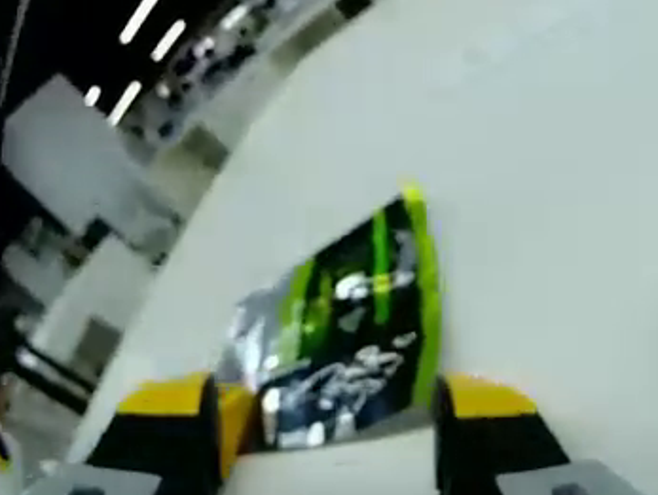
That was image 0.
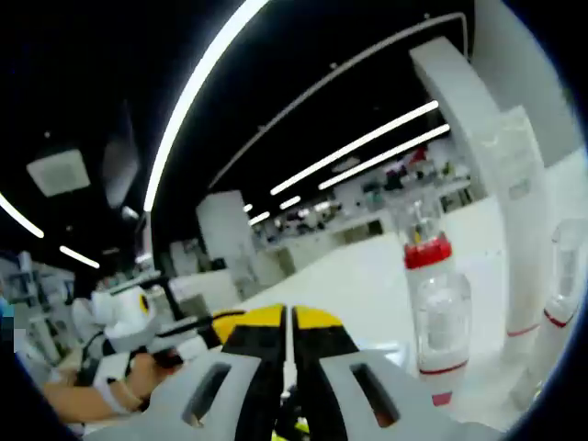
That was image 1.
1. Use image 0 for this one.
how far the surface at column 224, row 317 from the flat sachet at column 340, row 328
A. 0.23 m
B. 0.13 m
B.
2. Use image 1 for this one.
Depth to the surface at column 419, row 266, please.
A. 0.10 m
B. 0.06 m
A.
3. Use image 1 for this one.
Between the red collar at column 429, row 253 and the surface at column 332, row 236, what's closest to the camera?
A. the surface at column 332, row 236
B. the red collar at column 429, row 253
B.
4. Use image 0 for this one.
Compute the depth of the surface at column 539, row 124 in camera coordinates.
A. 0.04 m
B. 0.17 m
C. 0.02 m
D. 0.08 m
B.
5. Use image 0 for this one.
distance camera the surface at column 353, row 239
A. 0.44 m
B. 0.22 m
B.
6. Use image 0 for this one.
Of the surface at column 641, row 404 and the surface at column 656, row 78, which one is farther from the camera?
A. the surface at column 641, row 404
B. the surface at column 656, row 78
B.
